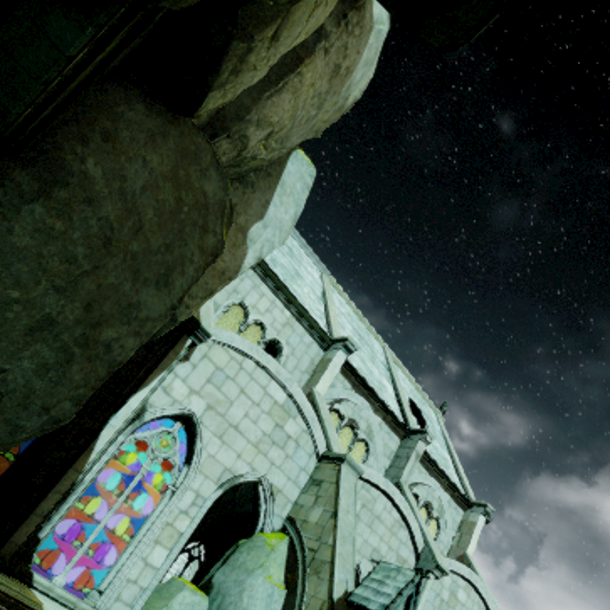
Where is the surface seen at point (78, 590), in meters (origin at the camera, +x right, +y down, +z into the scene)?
(-10.05, 12.84, 24.21)

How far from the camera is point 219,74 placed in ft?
18.5

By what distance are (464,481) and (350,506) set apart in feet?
47.8

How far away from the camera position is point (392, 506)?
1775 centimetres

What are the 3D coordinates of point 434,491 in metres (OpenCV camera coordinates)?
(6.07, 8.72, 24.21)

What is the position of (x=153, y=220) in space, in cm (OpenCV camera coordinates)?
(-171, -94, 638)

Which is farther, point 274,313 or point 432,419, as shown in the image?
point 432,419

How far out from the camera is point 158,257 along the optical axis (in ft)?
21.8

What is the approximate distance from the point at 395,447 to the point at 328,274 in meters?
9.51

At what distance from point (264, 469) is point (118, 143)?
36.3 feet

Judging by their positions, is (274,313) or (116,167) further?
(274,313)

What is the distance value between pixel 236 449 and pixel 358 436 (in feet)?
28.3

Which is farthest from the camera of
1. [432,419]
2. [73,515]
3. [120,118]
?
[432,419]

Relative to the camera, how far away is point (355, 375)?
22.0m

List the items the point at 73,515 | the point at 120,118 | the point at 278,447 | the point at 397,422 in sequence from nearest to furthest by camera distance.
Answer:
the point at 120,118 < the point at 278,447 < the point at 397,422 < the point at 73,515

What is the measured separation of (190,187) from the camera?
6.97 m

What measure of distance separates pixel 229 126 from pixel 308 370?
44.2 feet

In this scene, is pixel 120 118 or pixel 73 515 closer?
pixel 120 118

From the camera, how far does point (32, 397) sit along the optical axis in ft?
19.1

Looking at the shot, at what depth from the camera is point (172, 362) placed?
42.8 feet

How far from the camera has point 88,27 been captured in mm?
3667

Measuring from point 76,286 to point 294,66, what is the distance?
17.1 feet

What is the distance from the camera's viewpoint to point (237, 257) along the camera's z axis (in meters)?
10.4
